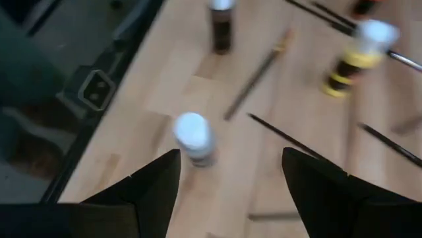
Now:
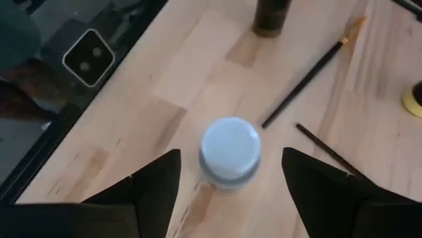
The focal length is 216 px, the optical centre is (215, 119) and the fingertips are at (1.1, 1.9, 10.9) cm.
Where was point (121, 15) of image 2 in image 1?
[113, 54]
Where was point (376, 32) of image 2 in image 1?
[303, 39]
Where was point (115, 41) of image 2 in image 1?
[111, 75]
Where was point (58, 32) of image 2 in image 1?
[74, 76]
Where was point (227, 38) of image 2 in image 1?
[192, 60]
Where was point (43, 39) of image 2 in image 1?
[65, 83]
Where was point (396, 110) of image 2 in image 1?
[320, 94]
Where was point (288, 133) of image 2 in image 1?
[244, 121]
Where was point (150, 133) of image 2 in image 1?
[147, 136]
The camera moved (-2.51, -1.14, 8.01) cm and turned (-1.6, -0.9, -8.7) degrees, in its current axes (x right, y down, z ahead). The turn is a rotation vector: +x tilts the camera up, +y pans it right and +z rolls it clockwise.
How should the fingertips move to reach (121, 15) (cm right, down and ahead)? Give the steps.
In image 1: (113, 54)
Lens distortion: small
With the camera's turn undone = (113, 54) rotated by (1.6, 0.9, 8.7) degrees = (128, 33)
Disparity in y = 33 − 15 = 18 px
Pixels from centre = 33 − 119 = -86 px
Depth = (focal length × move down − pixels from centre × move ahead) ÷ disparity = (216 × (-1.14) − (-86) × 8.01) ÷ 18 = (-246.24 − (-688.86)) ÷ 18 = 442.62 ÷ 18 = 24.6 cm
Right of the camera = (x − centre x) × depth ÷ focal length = (121 − 215) × 24.6 ÷ 216 = -10.7 cm
Down from the camera = (y − centre y) × depth ÷ focal length = (15 − 119) × 24.6 ÷ 216 = -11.8 cm
Offset = (right, down, depth) − fingertips = (-10.7, -11.8, 24.6) − (1.1, 1.9, 10.9) = (-11.8, -13.7, 13.7) cm
Between the fingers? no
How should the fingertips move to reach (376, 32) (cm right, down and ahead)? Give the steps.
In image 1: (303, 39)
Lens distortion: small
With the camera's turn undone = (303, 39) rotated by (1.6, 0.9, 8.7) degrees = (320, 46)
Disparity in x = 320 − 376 = -56 px
Pixels from centre = 320 − 215 = 105 px
Depth = (focal length × move right − pixels from centre × move ahead) ÷ disparity = (216 × (-2.51) − 105 × 8.01) ÷ (-56) = (-542.16 − 841.05) ÷ (-56) = -1383.21 ÷ (-56) = 24.7 cm
Right of the camera ≈ 18.7 cm
Down from the camera ≈ -10.0 cm
Offset = (right, down, depth) − fingertips = (18.7, -10.0, 24.7) − (1.1, 1.9, 10.9) = (17.6, -11.9, 13.8) cm
Between the fingers? no
